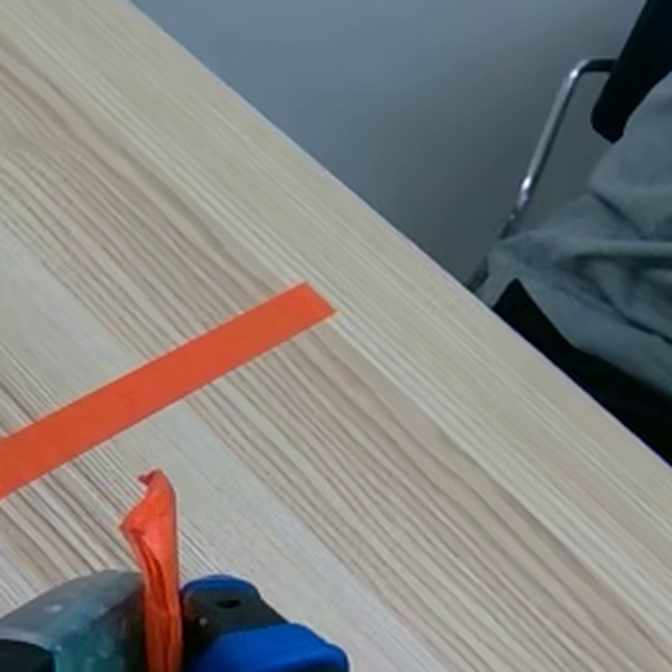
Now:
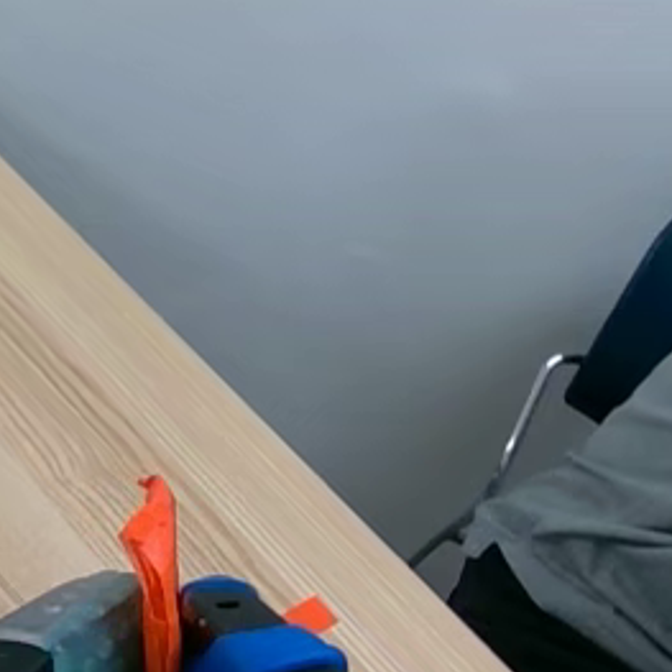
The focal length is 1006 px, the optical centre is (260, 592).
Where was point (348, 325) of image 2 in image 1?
[320, 60]
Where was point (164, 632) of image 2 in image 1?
moved
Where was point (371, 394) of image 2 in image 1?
[353, 150]
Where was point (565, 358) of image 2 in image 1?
[592, 65]
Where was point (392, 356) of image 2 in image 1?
[373, 97]
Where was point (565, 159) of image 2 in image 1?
out of view
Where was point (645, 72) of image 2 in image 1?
out of view
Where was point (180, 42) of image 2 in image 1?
out of view
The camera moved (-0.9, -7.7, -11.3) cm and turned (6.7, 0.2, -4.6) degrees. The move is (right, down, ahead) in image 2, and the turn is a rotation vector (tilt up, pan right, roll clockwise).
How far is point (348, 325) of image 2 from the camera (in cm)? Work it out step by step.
In image 1: (320, 60)
Lens distortion: too large to triangulate
Depth by eye ~ 99.5 cm
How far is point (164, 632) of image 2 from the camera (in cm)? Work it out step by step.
In image 1: it moved, so can't triangulate
Depth by eye ~ 12.0 cm
